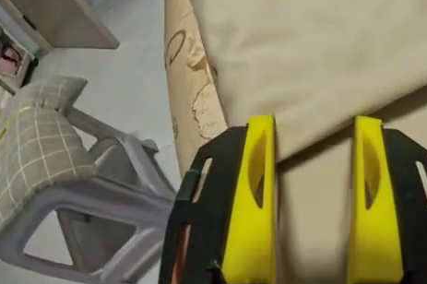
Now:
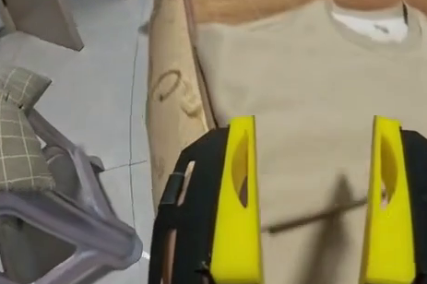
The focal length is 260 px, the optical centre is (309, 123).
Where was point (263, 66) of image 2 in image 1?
[264, 2]
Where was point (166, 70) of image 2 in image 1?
[173, 34]
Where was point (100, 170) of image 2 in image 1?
[155, 151]
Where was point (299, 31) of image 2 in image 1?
out of view
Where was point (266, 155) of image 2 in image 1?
[272, 90]
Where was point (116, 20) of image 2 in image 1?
[146, 10]
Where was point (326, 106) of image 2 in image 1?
[338, 28]
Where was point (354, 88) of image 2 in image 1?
[371, 4]
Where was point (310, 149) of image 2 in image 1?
[322, 77]
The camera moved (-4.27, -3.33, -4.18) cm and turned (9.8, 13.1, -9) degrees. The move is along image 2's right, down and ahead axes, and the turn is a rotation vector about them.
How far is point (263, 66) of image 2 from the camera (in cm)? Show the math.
Same point in image 1: (264, 2)
Lens distortion: too large to triangulate
Depth ~ 35.1 cm
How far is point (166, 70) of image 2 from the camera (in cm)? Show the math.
Same point in image 1: (173, 34)
Lens distortion: too large to triangulate
Depth ~ 35.9 cm
